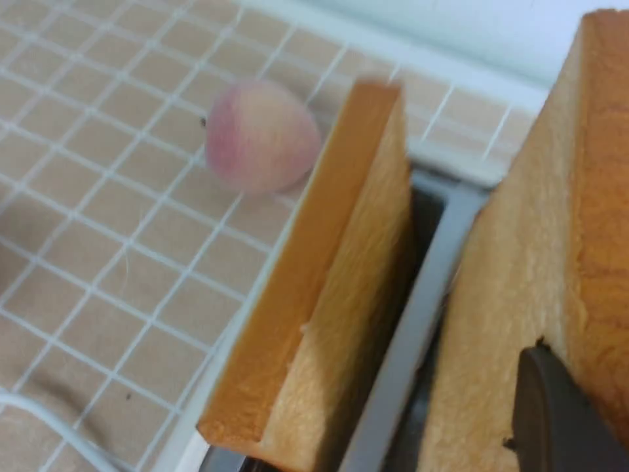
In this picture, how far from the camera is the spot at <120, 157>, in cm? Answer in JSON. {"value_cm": 48.0}
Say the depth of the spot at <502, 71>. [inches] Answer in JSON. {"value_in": 19.5}
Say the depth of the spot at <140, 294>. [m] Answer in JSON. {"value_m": 0.420}
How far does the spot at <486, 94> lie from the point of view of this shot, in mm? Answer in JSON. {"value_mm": 492}
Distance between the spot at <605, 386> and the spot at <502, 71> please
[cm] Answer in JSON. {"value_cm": 45.7}
